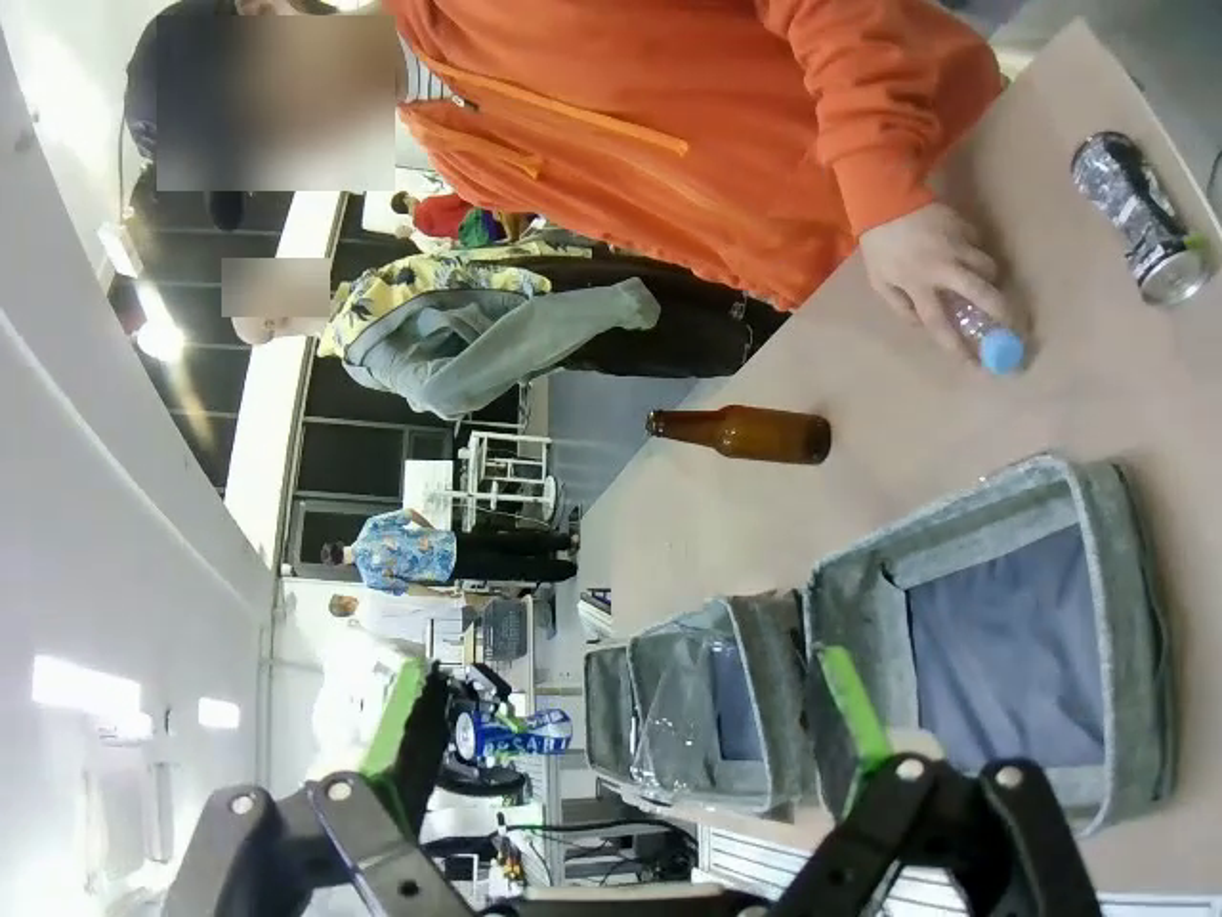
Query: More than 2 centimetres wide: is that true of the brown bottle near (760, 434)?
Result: Yes
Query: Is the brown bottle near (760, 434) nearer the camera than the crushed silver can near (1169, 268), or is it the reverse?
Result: The crushed silver can
